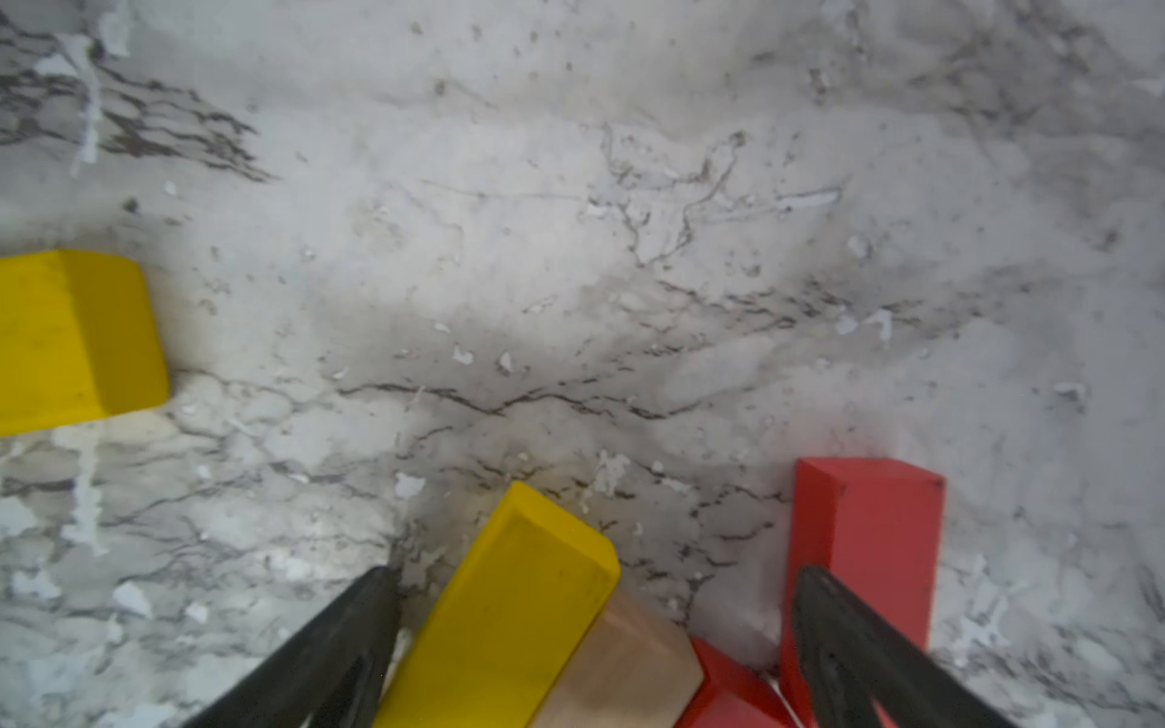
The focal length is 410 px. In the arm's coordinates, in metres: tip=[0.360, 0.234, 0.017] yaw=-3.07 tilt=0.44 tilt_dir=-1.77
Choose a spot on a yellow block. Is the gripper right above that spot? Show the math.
Yellow block: at (523, 597)
Spot straight below the gripper: (587, 594)
Offset right in the image ≈ -0.015 m
Offset up in the image ≈ 0.004 m
Image right, in the arm's axes = (cos(yaw), sin(yaw)) = (cos(-3.07), sin(-3.07)) = (-0.997, -0.072)
Image up, in the arm's axes = (-sin(yaw), cos(yaw)) = (0.072, -0.997)
Move = offset right × image right + offset up × image up = -0.015 × (-0.997, -0.072) + 0.004 × (0.072, -0.997) = (0.015, -0.003) m
Goal = tip + move = (0.360, 0.234) + (0.015, -0.003) = (0.375, 0.231) m
Distance to move = √(0.015² + (-0.003)²) = 0.015 m
Lined up (within 0.02 m)? 0.015 < 0.02, so yes
